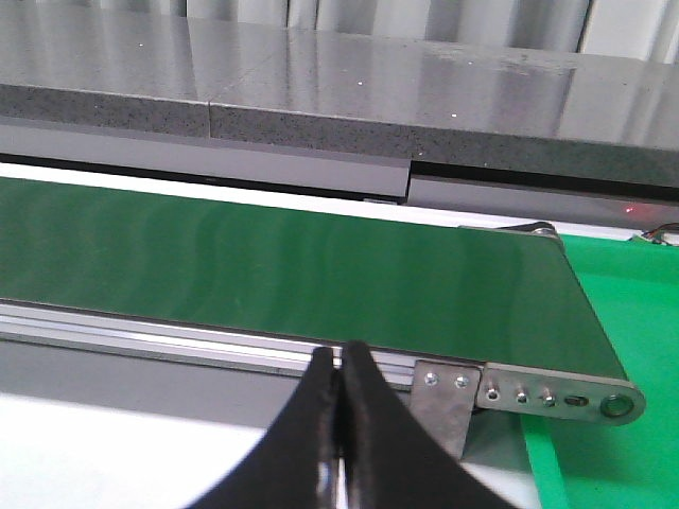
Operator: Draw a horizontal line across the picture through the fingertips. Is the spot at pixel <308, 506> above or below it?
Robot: Below.
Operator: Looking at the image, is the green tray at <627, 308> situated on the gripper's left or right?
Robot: Right.
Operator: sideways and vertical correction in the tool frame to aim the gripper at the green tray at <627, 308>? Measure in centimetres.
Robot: Right by 24.2 centimetres, down by 13.8 centimetres.
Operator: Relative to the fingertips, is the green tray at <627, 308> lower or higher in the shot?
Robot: Higher.
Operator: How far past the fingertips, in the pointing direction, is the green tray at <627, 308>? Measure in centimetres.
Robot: 30.4 centimetres.
